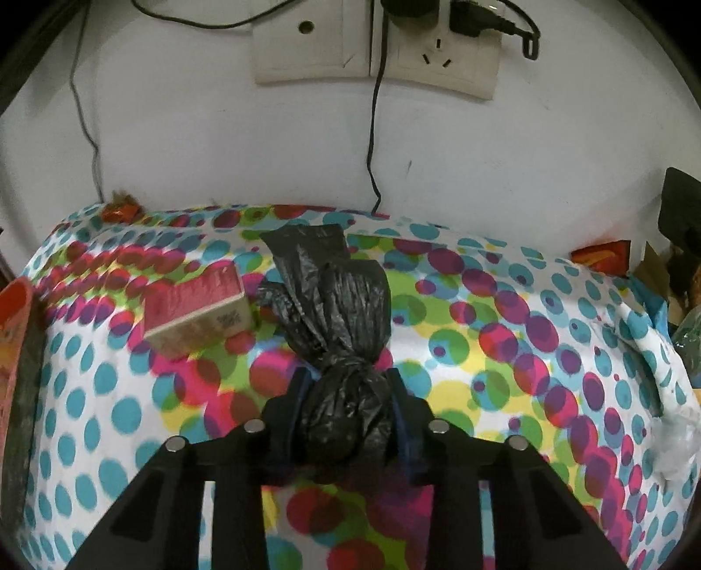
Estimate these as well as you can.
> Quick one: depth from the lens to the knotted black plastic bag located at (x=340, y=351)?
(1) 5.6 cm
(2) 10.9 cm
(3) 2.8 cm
2
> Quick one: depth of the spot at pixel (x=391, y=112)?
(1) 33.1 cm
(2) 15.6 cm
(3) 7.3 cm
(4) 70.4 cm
2
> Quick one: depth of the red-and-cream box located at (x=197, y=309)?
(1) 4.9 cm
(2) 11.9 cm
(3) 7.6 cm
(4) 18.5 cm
2
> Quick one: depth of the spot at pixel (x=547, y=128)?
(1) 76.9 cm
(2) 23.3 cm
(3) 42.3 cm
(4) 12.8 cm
4
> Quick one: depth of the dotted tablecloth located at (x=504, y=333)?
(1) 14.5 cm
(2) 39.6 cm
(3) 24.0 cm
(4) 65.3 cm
1
